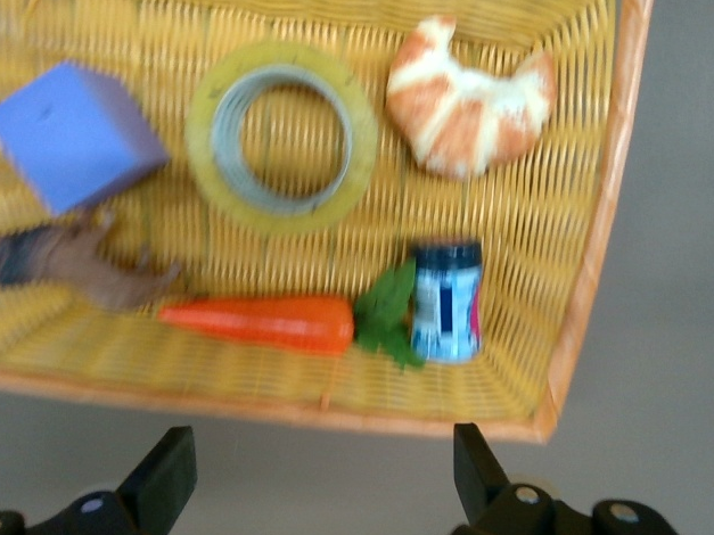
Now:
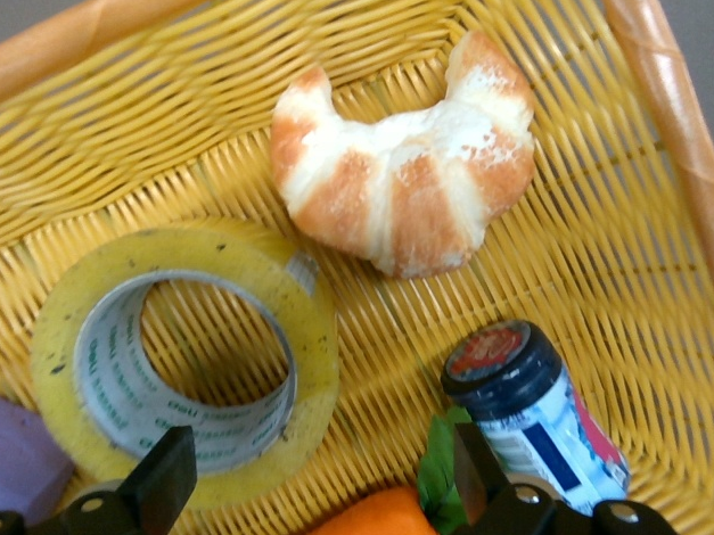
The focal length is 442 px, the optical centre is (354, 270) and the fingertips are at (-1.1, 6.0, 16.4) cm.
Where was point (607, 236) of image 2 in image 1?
[547, 212]
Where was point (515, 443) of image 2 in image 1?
[431, 292]
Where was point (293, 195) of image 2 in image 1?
[399, 80]
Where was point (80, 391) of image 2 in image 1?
[215, 117]
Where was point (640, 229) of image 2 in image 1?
[564, 215]
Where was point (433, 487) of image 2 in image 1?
[364, 306]
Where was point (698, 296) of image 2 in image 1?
[570, 266]
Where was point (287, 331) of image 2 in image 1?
[353, 150]
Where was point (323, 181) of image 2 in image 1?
[421, 82]
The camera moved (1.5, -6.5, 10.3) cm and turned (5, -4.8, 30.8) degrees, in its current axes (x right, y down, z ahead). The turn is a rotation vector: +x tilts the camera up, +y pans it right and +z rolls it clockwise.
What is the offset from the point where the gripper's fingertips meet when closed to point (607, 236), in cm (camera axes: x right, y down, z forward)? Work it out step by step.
Same point in image 1: (547, 212)
Lens distortion: small
Corrected for the turn = (547, 212) rotated by (-5, 4.8, -30.8) degrees = (538, 146)
Disparity in y = 146 - 236 = -90 px
Pixels from centre = 146 - 270 = -124 px
Depth = (focal length * move down - pixels from centre * move ahead) / disparity = (442 * (-6.5) - (-124) * 10.3) / (-90) = (-2873 - (-1277.2)) / (-90) = -1595.8 / (-90) = 17.7 cm
Right of the camera = (x - centre x) * depth / focal length = (607 - 354) * 17.7 / 442 = 10.1 cm
Down from the camera = (y - centre y) * depth / focal length = (236 - 270) * 17.7 / 442 = -1.4 cm
From the fingertips = (right, down, depth) - fingertips = (10.1, -1.4, 17.7) - (-1.1, 6.0, 16.4) = (11.2, -7.4, 1.3) cm
Would the fingertips close on that exact spot? no
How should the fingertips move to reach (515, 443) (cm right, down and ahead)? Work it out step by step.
Same point in image 1: (431, 292)
Lens distortion: small
Corrected for the turn = (431, 292) rotated by (-5, 4.8, -30.8) degrees = (479, 276)
Disparity in y = 276 - 443 = -167 px
Pixels from centre = 276 - 270 = 6 px
Depth = (focal length * move down - pixels from centre * move ahead) / disparity = (442 * (-6.5) - 6 * 10.3) / (-167) = (-2873 - 61.8) / (-167) = -2934.8 / (-167) = 17.6 cm
Right of the camera = (x - centre x) * depth / focal length = (515 - 354) * 17.6 / 442 = 6.4 cm
Down from the camera = (y - centre y) * depth / focal length = (443 - 270) * 17.6 / 442 = 6.9 cm
From the fingertips = (right, down, depth) - fingertips = (6.4, 6.9, 17.6) - (-1.1, 6.0, 16.4) = (7.5, 0.9, 1.2) cm
Would the fingertips close on that exact spot? no
